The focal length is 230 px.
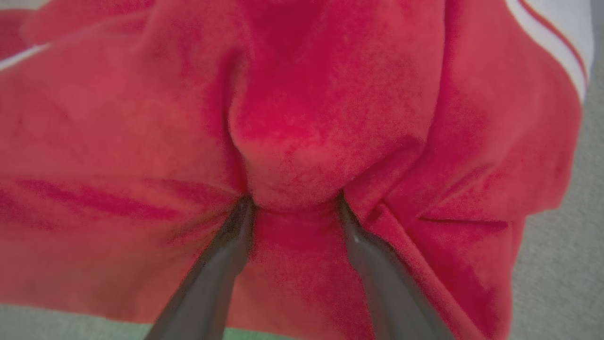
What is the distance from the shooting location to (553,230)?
0.105 meters

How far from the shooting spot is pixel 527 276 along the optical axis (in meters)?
0.102

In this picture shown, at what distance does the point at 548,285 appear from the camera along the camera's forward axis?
0.334 feet

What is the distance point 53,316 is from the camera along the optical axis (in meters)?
0.092

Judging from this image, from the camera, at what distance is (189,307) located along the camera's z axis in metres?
0.057

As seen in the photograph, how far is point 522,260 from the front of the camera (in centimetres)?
10.2

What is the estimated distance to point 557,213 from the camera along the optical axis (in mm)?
106
